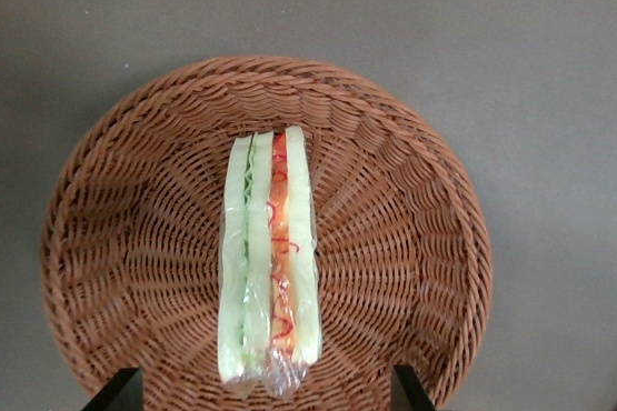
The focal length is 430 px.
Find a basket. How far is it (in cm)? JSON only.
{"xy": [137, 210], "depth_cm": 30.7}
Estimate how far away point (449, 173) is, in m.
0.261
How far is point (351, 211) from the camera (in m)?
0.306
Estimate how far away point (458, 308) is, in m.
0.287
